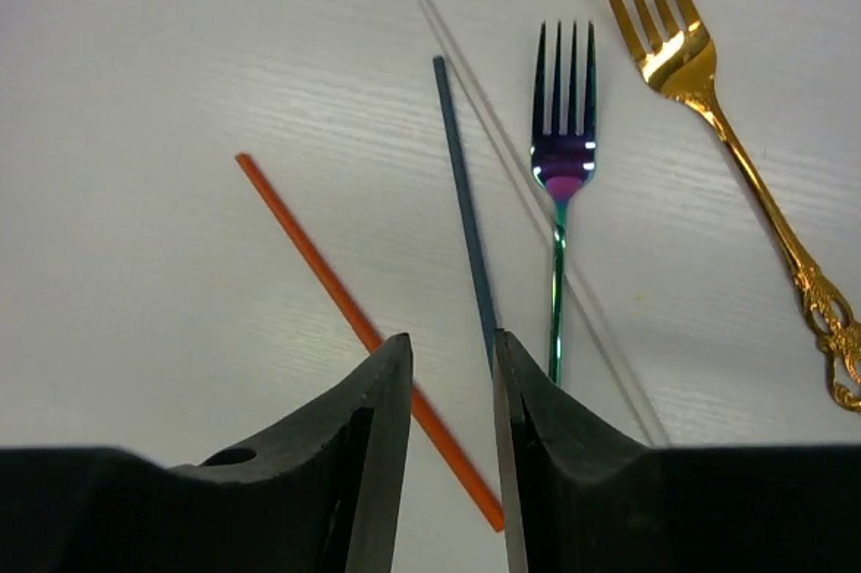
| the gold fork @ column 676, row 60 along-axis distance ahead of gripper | 10.8 centimetres |
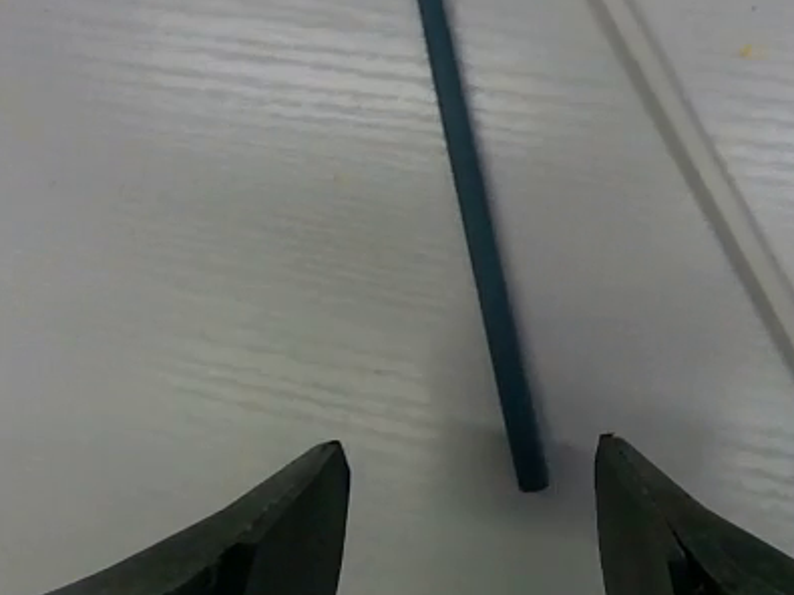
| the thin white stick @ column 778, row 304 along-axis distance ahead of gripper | 3.3 centimetres |
